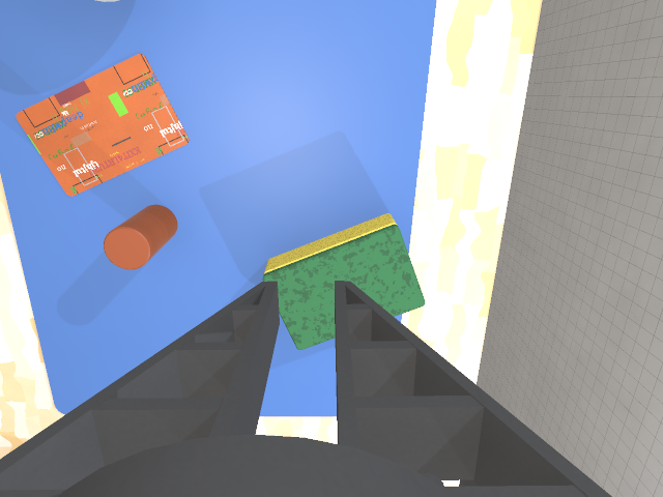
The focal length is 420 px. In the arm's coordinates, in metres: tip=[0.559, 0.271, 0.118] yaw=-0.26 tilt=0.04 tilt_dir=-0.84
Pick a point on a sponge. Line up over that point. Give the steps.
Sponge: at (343, 258)
Going straight down, the gripper lands at: (311, 192)
Error right in the picture ≈ 0.018 m
Error up in the picture ≈ -0.033 m
Picture right, in the arm's axes = (cos(yaw), sin(yaw)) = (cos(-0.26), sin(-0.26)) = (0.966, -0.257)
Picture up, in the arm's axes = (-sin(yaw), cos(yaw)) = (0.257, 0.966)
Move = error right × picture right + error up × picture up = 0.018 × (0.966, -0.257) + (-0.033) × (0.257, 0.966) = (0.009, -0.037) m
Target = tip + move = (0.559, 0.271) + (0.009, -0.037) = (0.568, 0.234) m
Length of the move = √(0.009² + (-0.037)²) = 0.038 m
Lined up before moving (within 0.02 m)? 0.038 ≥ 0.02, so no
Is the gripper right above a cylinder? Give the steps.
Cylinder: at (140, 237)
Going straight down, the gripper lands at: (311, 192)
Error right in the picture ≈ -0.091 m
Error up in the picture ≈ -0.012 m
Picture right, in the arm's axes = (cos(yaw), sin(yaw)) = (cos(-0.26), sin(-0.26)) = (0.966, -0.257)
Picture up, in the arm's axes = (-sin(yaw), cos(yaw)) = (0.257, 0.966)
Move = error right × picture right + error up × picture up = -0.091 × (0.966, -0.257) + (-0.012) × (0.257, 0.966) = (-0.091, 0.012) m
Target = tip + move = (0.559, 0.271) + (-0.091, 0.012) = (0.468, 0.283) m
Length of the move = √((-0.091)² + 0.012²) = 0.092 m
Lined up (within 0.02 m)? 0.092 ≥ 0.02, so no
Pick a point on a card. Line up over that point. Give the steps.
Card: at (104, 125)
Going straight down, the gripper lands at: (311, 192)
Error right in the picture ≈ -0.122 m
Error up in the picture ≈ 0.042 m
Picture right, in the arm's axes = (cos(yaw), sin(yaw)) = (cos(-0.26), sin(-0.26)) = (0.966, -0.257)
Picture up, in the arm's axes = (-sin(yaw), cos(yaw)) = (0.257, 0.966)
Move = error right × picture right + error up × picture up = -0.122 × (0.966, -0.257) + 0.042 × (0.257, 0.966) = (-0.107, 0.072) m
Target = tip + move = (0.559, 0.271) + (-0.107, 0.072) = (0.452, 0.343) m
Length of the move = √((-0.107)² + 0.072²) = 0.129 m
Lined up before moving (within 0.02 m)? 0.129 ≥ 0.02, so no
